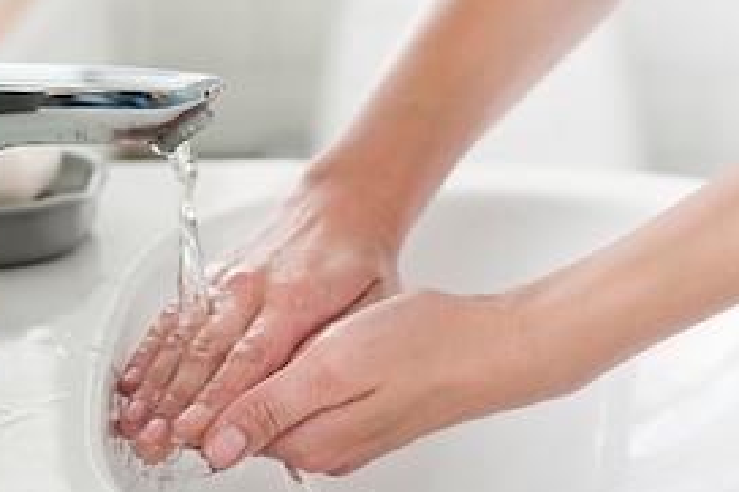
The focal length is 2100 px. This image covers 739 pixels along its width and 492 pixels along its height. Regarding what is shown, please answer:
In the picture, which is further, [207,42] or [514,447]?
[207,42]

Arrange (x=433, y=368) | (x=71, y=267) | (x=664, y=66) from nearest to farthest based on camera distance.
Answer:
(x=433, y=368) < (x=71, y=267) < (x=664, y=66)

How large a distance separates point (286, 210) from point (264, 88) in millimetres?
1618

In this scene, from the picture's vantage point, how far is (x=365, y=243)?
0.88m

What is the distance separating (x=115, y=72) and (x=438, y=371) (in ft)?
0.51

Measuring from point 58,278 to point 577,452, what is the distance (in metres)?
0.24

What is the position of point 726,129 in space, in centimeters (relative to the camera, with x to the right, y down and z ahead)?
(42, -14, 250)

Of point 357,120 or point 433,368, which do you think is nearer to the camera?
point 433,368

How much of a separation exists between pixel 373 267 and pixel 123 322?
4.2 inches

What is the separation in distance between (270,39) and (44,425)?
1825 millimetres

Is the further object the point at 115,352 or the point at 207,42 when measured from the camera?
the point at 207,42

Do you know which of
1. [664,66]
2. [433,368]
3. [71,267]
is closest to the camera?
[433,368]

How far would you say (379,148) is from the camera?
918 mm

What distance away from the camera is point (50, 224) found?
34.8 inches

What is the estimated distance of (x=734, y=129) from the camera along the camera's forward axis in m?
2.50

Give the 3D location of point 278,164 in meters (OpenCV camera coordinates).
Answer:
(-0.04, -0.04, 1.03)

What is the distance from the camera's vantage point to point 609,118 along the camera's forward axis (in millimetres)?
2216

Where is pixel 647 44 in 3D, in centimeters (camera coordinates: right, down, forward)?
(33, -24, 247)

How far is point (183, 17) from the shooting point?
2.49 m

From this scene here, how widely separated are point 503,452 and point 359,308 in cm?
12

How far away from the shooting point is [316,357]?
751 mm

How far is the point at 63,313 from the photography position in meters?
0.83

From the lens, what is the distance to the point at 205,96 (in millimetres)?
716
